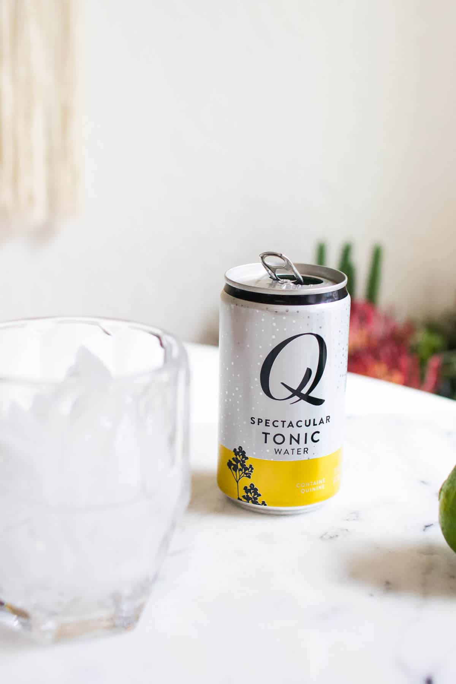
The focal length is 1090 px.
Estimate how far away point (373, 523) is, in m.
0.49
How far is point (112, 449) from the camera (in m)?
0.40
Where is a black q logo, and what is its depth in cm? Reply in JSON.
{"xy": [305, 377], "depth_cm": 46.5}
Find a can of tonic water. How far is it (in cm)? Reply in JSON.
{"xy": [283, 383], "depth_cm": 46.4}
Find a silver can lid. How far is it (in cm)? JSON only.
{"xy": [285, 276], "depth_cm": 49.4}
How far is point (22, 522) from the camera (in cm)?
39.3
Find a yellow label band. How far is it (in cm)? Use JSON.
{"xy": [278, 478], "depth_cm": 47.7}
